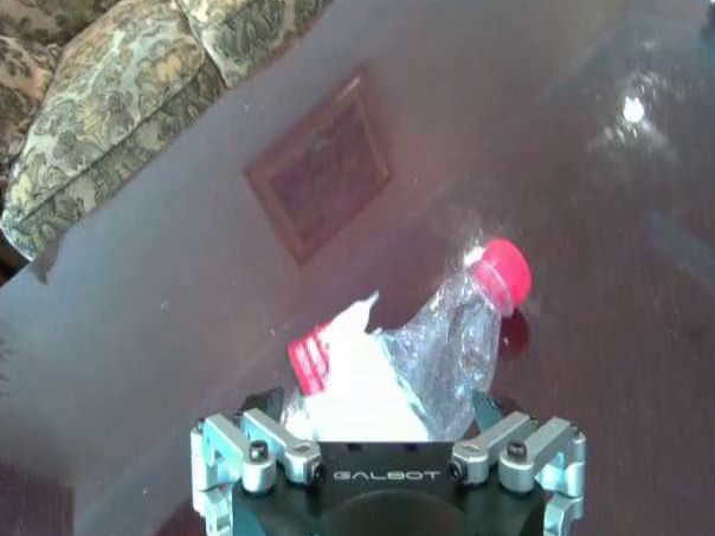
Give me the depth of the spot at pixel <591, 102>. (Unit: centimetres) 29
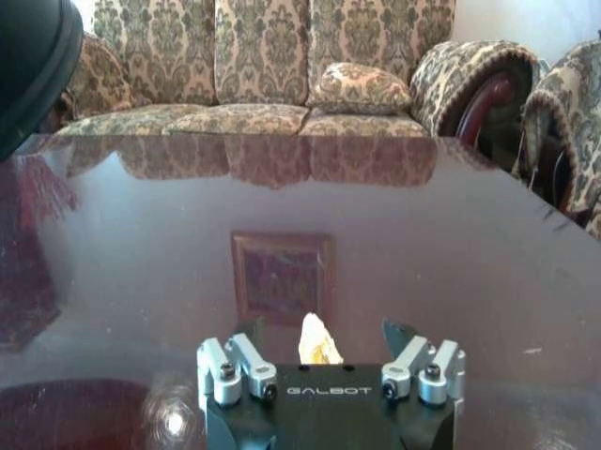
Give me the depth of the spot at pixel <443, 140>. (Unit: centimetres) 76
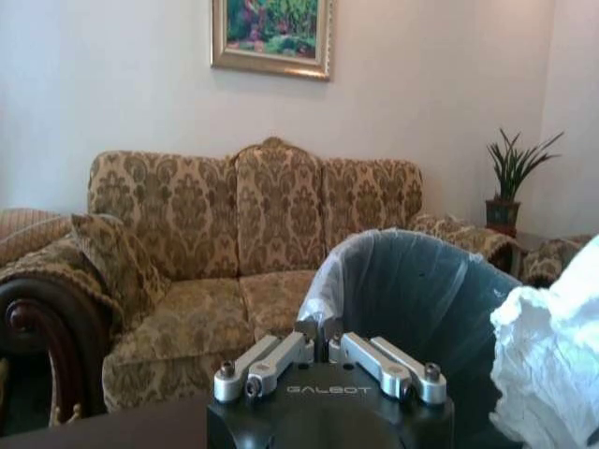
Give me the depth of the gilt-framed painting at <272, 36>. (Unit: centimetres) 199
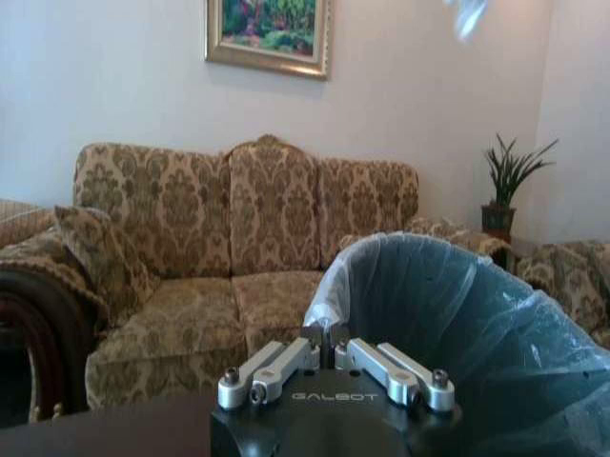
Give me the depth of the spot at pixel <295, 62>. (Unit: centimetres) 207
